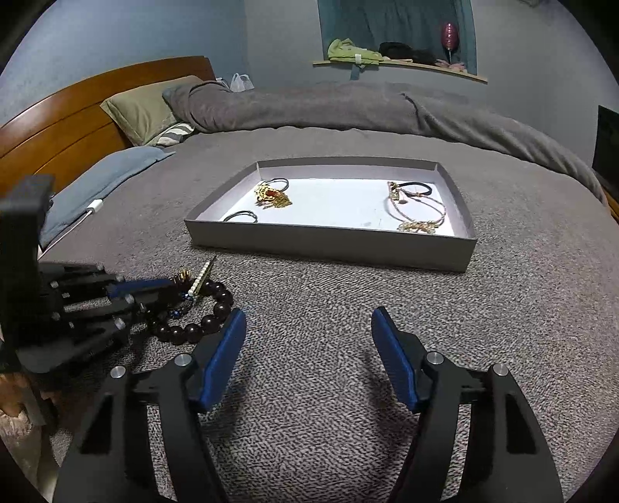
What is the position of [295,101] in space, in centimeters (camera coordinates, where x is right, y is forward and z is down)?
(-3.9, 70.5, -53.0)

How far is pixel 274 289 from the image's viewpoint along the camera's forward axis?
7.54 inches

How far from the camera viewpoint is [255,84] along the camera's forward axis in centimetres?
194.7

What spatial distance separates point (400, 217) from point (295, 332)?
0.570 ft

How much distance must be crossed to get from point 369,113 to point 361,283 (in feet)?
2.039

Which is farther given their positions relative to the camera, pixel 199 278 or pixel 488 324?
pixel 199 278

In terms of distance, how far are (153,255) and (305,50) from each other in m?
2.326

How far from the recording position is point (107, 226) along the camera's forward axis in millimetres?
351

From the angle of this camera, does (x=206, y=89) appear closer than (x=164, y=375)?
No

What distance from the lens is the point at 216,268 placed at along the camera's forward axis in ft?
0.732

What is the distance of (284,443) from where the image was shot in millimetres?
91

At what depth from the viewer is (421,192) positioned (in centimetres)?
28.6

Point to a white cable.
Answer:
[93,205]

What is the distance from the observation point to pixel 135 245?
277 mm

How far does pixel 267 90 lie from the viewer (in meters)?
1.045

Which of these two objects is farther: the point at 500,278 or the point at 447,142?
the point at 447,142

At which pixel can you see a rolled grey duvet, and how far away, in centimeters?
(348,108), 62.3 centimeters

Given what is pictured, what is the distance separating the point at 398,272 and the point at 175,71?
1.716 metres

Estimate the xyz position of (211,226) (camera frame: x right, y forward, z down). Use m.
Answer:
(-0.096, 0.226, -0.028)

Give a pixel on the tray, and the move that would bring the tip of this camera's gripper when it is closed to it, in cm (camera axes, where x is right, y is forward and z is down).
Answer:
(329, 244), offset (1.8, 6.9, -4.5)

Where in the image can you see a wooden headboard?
[58,124]
